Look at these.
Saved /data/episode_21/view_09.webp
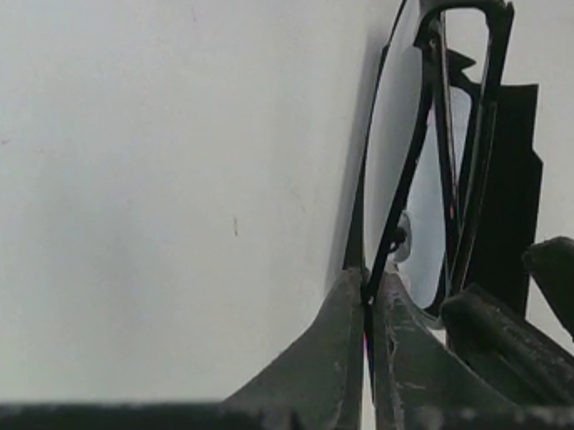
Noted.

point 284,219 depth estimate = 14.4 in
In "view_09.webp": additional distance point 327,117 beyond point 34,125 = 2.0 in
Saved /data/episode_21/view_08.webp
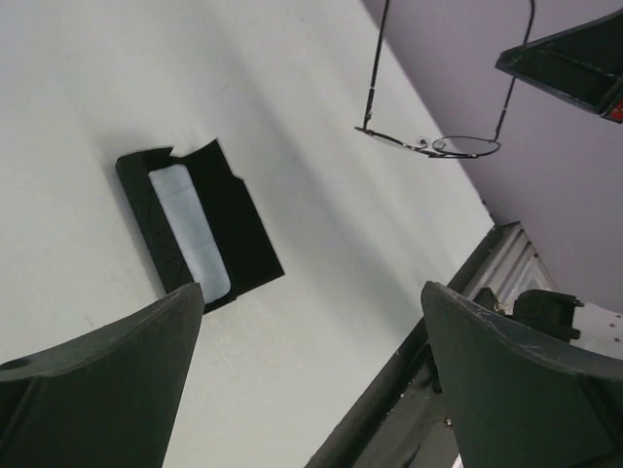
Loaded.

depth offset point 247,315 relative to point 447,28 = -11.1 in
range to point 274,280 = 16.6 in
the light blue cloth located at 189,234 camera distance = 14.7 in
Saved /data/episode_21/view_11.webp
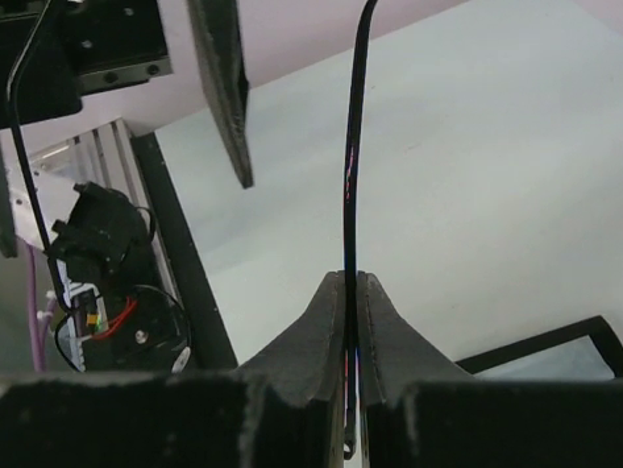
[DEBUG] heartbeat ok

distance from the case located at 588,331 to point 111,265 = 18.9 in
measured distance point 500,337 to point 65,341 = 19.5 in
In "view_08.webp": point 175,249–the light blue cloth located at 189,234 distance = 1.5 in
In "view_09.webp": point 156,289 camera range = 13.4 in
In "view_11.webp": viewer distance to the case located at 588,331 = 18.7 in
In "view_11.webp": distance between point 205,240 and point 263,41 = 14.2 in
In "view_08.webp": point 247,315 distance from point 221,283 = 1.7 in
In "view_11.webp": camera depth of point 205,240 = 26.5 in
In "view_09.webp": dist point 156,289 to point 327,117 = 5.3 in
